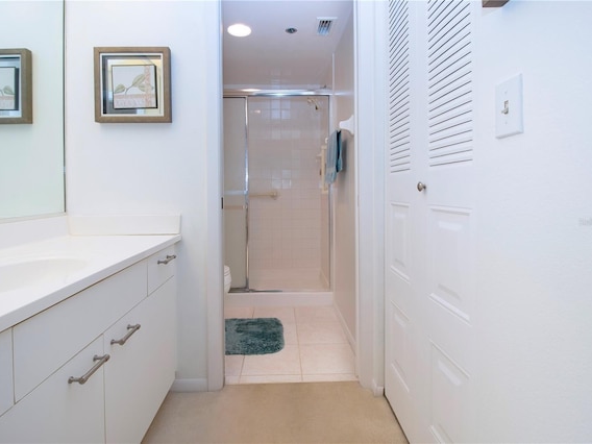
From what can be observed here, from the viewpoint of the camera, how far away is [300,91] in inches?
130

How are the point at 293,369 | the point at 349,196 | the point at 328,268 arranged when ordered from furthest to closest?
the point at 328,268 > the point at 349,196 > the point at 293,369

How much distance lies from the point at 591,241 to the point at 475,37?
594 mm

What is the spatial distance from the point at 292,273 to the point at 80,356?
3.00 metres

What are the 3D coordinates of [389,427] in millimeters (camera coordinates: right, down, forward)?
(389, 863, 1449)

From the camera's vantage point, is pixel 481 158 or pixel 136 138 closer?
pixel 481 158

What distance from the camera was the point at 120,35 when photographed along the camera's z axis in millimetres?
1602

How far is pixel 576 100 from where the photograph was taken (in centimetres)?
59

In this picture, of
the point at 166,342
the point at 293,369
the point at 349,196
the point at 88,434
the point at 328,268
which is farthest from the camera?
the point at 328,268

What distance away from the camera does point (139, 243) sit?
53.7 inches

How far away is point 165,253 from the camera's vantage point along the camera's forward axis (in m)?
1.48

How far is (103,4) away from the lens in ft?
5.23

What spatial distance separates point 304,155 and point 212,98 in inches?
90.6

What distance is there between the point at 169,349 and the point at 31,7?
158cm

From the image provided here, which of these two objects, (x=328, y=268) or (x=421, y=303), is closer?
(x=421, y=303)

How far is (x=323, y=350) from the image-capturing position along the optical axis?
7.06ft

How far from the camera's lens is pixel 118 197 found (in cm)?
163

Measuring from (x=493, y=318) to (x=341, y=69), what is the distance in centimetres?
214

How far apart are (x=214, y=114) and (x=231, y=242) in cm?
199

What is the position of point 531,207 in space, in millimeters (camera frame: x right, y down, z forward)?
(465, -28, 697)

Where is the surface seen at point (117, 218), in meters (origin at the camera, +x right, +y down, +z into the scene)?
(-0.86, -0.02, 1.60)

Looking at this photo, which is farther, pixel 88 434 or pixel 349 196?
pixel 349 196

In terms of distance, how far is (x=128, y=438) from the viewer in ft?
3.56
